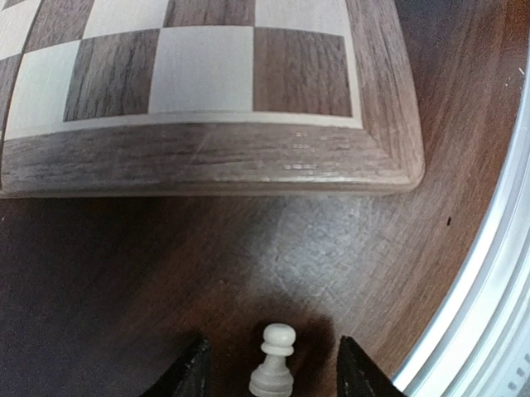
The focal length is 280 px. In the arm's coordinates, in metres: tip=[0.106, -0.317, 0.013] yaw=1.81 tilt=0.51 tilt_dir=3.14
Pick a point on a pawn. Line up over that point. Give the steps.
Pawn: at (271, 380)
Spot straight below the gripper: (275, 351)
Offset right in the picture ≈ -0.003 m
Offset up in the picture ≈ -0.011 m
Picture right, in the arm's axes = (cos(yaw), sin(yaw)) = (cos(1.81), sin(1.81)) = (-0.237, 0.972)
Picture up, in the arm's axes = (-sin(yaw), cos(yaw)) = (-0.972, -0.237)
Move = offset right · picture right + offset up · picture up = -0.003 · (-0.237, 0.972) + (-0.011) · (-0.972, -0.237) = (0.011, 0.000) m
New position = tip + move = (0.106, -0.317) + (0.011, 0.000) = (0.117, -0.317) m
Length of the move = √(0.011² + 0.000²) = 0.011 m
Already lined up (within 0.02 m)? 0.011 < 0.02, so yes
